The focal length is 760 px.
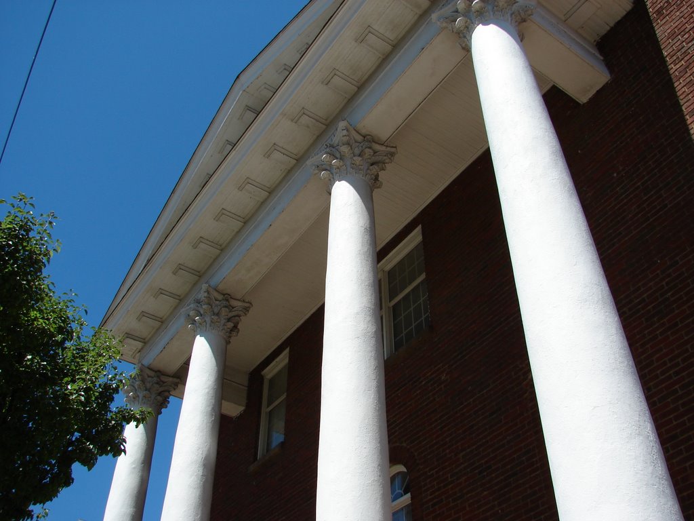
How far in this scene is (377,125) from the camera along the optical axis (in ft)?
38.9

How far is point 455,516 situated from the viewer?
1083 centimetres

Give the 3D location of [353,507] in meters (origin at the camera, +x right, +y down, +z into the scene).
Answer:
(0.06, 2.44, 7.50)

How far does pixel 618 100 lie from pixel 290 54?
269 inches

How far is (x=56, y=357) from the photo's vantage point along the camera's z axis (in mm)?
10555

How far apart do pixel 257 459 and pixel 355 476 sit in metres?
9.98

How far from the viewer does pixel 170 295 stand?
16234 mm

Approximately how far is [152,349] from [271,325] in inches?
111

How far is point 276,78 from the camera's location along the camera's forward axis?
15.7 meters

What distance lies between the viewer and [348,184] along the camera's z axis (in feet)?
36.7

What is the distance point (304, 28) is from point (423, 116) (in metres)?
3.16

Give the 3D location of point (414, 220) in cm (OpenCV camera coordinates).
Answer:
(133, -78, 1501)

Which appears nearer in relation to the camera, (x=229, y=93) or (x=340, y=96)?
(x=340, y=96)

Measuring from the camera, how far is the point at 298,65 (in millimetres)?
12219

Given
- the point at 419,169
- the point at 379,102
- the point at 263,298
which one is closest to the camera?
the point at 379,102

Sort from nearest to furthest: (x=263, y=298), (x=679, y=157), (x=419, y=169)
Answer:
(x=679, y=157) → (x=419, y=169) → (x=263, y=298)

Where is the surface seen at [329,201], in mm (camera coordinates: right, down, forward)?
(-304, -1003, 12836)

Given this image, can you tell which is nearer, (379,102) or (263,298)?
(379,102)

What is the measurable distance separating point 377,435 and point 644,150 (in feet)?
18.1

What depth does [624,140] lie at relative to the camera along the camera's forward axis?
1080 centimetres

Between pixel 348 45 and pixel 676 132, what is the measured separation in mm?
4927

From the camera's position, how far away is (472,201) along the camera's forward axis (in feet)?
44.2

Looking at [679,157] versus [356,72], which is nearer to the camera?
[679,157]
